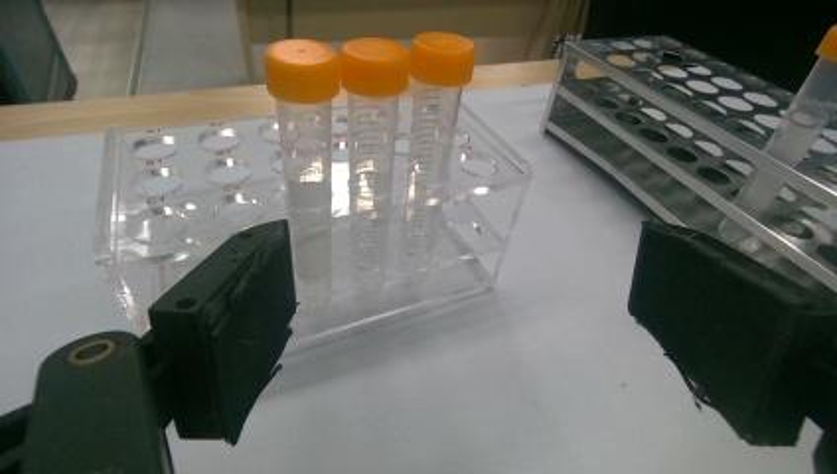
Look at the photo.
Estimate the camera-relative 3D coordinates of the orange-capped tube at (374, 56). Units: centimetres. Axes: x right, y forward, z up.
(-1.3, 12.3, 5.2)

